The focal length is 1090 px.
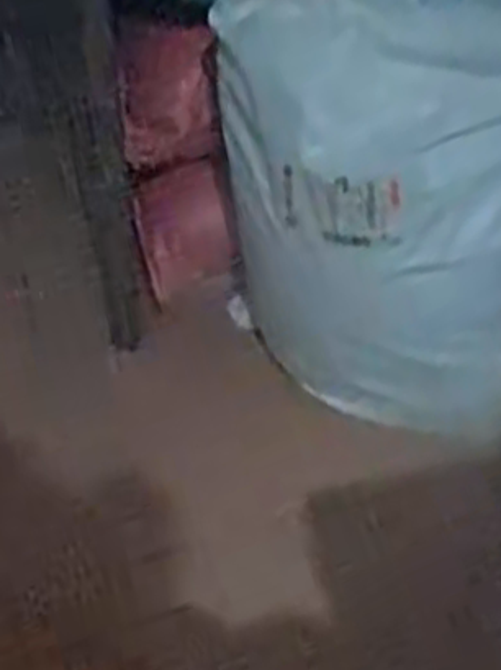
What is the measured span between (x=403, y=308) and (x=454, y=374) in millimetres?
113

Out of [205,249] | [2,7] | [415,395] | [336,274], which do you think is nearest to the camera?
[2,7]

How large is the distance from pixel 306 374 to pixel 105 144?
32.1 cm

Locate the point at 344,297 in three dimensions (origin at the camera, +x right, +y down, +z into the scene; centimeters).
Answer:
(8.9, -3.6, 103.1)

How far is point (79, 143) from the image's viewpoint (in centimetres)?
113.6

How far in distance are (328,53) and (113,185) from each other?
341 mm

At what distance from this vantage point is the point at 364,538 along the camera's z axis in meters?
1.039

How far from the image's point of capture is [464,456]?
1.049 metres

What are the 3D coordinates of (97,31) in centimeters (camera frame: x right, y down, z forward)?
(-14.0, -27.8, 101.2)

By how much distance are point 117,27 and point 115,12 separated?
22mm

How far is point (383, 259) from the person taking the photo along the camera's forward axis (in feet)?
3.254

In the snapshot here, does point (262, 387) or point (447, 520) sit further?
point (262, 387)

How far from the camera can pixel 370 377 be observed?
3.614ft

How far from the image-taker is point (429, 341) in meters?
1.064

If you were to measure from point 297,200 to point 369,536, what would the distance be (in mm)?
325

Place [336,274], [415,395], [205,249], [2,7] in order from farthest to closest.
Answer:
1. [205,249]
2. [415,395]
3. [336,274]
4. [2,7]

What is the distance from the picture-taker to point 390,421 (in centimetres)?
114.0

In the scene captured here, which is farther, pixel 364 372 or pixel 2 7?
pixel 364 372

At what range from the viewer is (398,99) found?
96.4cm

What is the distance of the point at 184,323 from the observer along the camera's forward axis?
1.277m

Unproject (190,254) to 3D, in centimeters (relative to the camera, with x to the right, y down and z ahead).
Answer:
(-6.8, -9.3, 126.6)

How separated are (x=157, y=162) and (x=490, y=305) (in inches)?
16.77

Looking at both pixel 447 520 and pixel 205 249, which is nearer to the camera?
pixel 447 520
